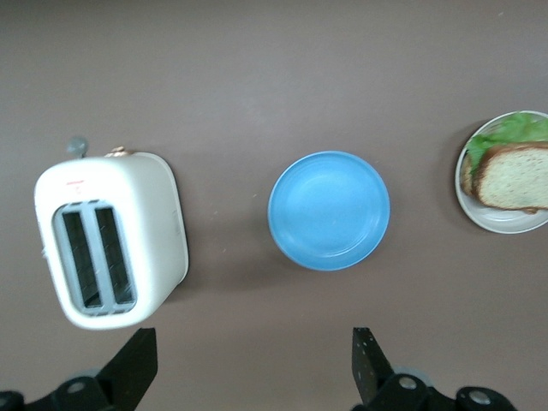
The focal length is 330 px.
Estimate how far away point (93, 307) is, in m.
0.430
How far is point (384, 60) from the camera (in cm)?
52.5
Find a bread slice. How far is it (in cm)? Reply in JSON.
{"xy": [510, 177], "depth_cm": 51.5}
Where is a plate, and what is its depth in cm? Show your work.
Pixel: (330, 203)
Edges: (268, 211), (389, 211)
Size in the image = 389 - 268 = 121 px
Actual size ≈ 19.9 cm
Depth = focal length * actual size / size in the image = 330 * 19.9 / 121 = 54.3 cm
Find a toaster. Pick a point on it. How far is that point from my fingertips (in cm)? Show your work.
Where the fingertips would meet: pixel (255, 334), depth ≈ 16.4 cm
Toaster: pixel (109, 214), depth ≈ 42.2 cm
Forward = object depth - fingertip depth = 42.2 - 16.4 = 25.8 cm
Right of the fingertips ≈ -20.4 cm
Down from the fingertips ≈ -5.5 cm
Distance = sqrt(forward^2 + right^2 + down^2) = sqrt(25.8^2 + (-20.4)^2 + (-5.5)^2) = 33.3 cm
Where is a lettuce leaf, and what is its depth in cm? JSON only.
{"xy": [520, 128], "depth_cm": 50.7}
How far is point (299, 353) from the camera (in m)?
0.613
